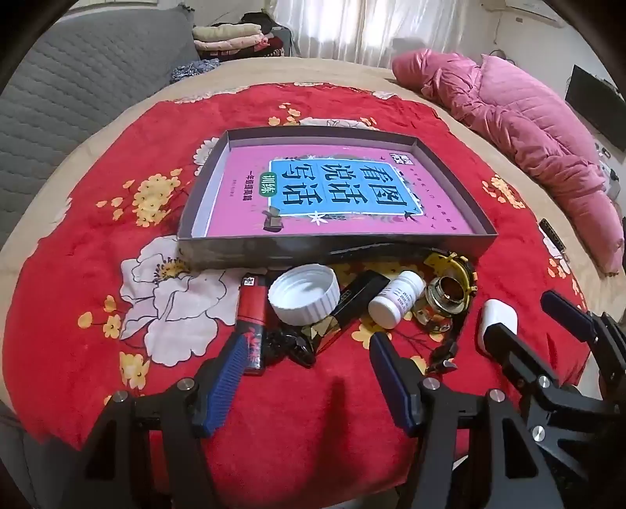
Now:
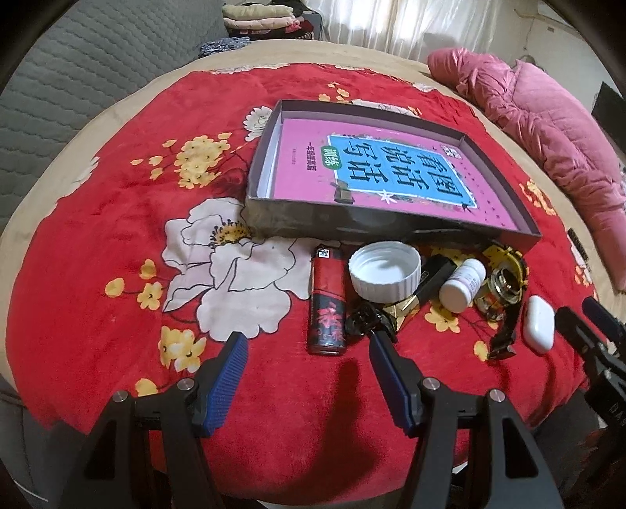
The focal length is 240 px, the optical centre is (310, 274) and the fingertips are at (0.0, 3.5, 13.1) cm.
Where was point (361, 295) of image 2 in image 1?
[281, 319]
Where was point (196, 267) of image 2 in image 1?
[142, 301]
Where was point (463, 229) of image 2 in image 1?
[393, 242]
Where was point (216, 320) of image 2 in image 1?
[156, 346]
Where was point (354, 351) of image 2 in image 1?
[274, 371]
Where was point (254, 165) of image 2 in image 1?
[187, 205]
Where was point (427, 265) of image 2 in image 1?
[353, 283]
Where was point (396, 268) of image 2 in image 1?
[318, 289]
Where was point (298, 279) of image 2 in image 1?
[226, 307]
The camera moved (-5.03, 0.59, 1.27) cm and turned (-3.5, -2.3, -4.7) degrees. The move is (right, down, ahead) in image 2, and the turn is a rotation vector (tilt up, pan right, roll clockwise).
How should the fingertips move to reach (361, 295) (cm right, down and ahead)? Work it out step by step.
Same point in image 1: (281, 319)
Lens distortion: small
Without the rotation = (281, 319) rotated by (3.5, 2.3, 4.7) degrees = (288, 302)
Parallax in x = 288 - 361 = -73 px
Pixels from centre = 288 - 310 = -22 px
Depth = (focal length * move right - pixels from centre * move ahead) / parallax = (240 * (-5.03) - (-22) * 1.27) / (-73) = (-1207.2 - (-27.94)) / (-73) = -1179.26 / (-73) = 16.2 cm
Right of the camera = (x - centre x) * depth / focal length = (361 - 310) * 16.2 / 240 = 3.4 cm
Down from the camera = (y - centre y) * depth / focal length = (295 - 274) * 16.2 / 240 = 1.4 cm
From the fingertips = (right, down, depth) - fingertips = (3.4, 1.4, 16.2) - (0.0, 3.5, 13.1) = (3.4, -2.1, 3.1) cm
Would closing now pinch that exact spot? no
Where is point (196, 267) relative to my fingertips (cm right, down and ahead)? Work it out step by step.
Same point in image 1: (142, 301)
Lens distortion: too large to triangulate
Estimated depth ≈ 15.1 cm
Right of the camera ≈ -7.8 cm
Down from the camera ≈ -0.5 cm
From the fingertips = (right, down, depth) - fingertips = (-7.8, -0.5, 15.1) - (0.0, 3.5, 13.1) = (-7.8, -4.0, 2.0) cm
Would closing now pinch that exact spot? no
